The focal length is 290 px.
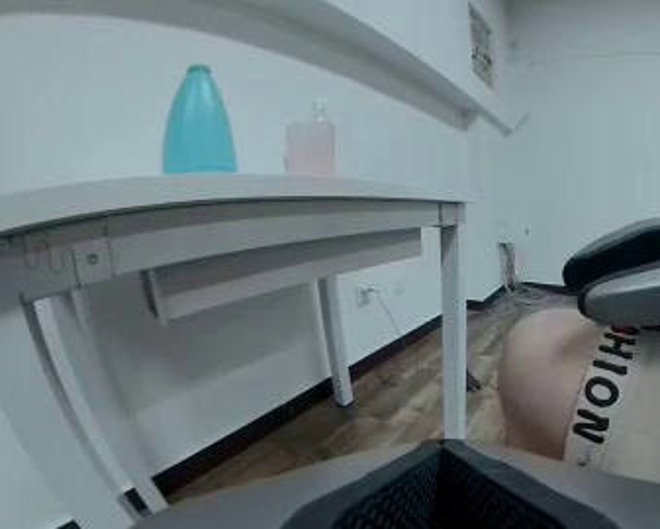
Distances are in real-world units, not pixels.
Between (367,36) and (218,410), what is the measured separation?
1.498 metres

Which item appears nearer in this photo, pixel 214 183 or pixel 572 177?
pixel 214 183

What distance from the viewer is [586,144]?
1.767 metres

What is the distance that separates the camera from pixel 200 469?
2.880 ft

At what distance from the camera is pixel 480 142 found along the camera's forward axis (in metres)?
1.968

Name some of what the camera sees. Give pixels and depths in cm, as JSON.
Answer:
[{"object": "pink cup", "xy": [308, 145], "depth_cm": 45.6}, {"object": "teal container", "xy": [200, 124], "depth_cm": 31.9}]

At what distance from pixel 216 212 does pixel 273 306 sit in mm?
775

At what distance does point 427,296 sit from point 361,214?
4.624ft

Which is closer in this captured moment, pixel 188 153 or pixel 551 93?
pixel 188 153

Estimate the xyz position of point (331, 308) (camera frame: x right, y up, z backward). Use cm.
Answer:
(0.4, -15.7, -107.9)

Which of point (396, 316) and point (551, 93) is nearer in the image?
point (396, 316)

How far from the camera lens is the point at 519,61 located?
6.879 feet

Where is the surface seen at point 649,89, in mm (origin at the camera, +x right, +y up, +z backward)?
(2319, 1562, -1284)

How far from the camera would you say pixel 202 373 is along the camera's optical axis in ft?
2.992

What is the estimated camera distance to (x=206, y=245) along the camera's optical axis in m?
0.314

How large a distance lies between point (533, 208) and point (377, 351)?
1.976m

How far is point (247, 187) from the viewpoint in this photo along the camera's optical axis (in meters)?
0.301

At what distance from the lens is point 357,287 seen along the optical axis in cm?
131.1
